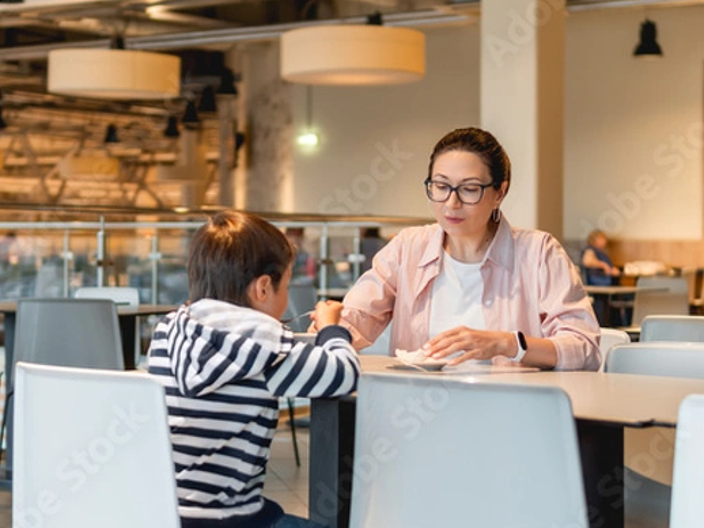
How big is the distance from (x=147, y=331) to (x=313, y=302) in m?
3.33

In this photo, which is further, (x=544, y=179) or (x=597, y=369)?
(x=544, y=179)

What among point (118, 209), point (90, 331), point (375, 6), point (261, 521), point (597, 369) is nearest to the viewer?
point (261, 521)

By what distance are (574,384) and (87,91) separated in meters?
6.42

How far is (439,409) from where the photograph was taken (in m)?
1.71

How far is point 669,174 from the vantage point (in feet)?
41.5

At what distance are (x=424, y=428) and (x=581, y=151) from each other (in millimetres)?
11848

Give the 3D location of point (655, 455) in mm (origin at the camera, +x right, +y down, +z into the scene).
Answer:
(650, 410, 2612)

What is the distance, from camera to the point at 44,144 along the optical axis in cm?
1876

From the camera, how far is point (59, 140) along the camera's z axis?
61.9 ft

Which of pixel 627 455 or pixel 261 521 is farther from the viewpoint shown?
pixel 627 455

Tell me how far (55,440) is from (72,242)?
625cm

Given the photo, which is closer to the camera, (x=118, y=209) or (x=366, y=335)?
(x=366, y=335)

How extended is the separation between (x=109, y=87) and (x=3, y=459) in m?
2.93

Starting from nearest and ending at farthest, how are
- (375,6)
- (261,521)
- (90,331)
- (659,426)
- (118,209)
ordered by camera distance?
(659,426), (261,521), (90,331), (118,209), (375,6)

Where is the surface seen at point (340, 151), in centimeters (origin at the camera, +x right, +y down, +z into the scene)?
(-14, -139, 1502)

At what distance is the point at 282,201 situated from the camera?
15535mm

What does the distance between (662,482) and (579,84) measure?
36.4ft

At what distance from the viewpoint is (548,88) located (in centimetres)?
775

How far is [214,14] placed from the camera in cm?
1370

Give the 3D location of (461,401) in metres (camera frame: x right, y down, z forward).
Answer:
(0.15, 0.19, 1.68)

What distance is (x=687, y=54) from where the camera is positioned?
1244 centimetres

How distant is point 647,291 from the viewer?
8009 millimetres
